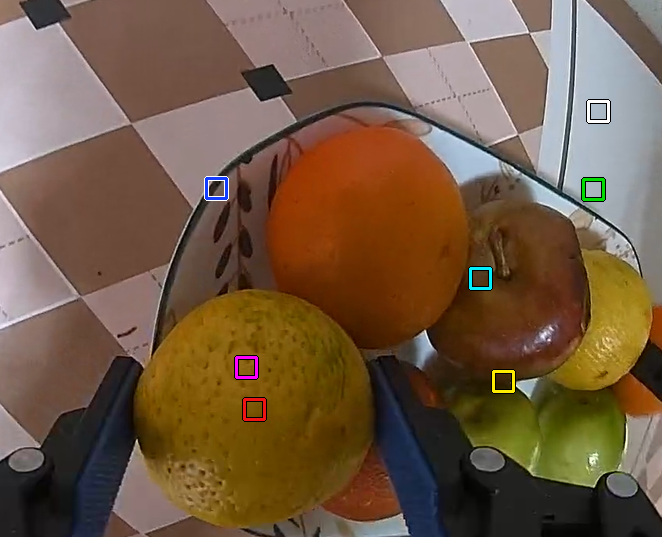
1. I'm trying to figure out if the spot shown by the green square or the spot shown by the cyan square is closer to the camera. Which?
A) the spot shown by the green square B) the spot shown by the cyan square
B
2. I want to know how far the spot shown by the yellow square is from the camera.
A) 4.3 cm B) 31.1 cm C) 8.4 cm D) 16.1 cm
D
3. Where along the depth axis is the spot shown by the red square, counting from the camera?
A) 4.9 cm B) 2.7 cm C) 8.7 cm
C
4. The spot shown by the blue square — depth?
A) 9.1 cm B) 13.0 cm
B
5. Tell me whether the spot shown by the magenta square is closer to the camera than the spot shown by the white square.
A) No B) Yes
B
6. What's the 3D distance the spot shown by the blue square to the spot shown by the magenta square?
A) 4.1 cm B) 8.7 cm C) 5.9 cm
C
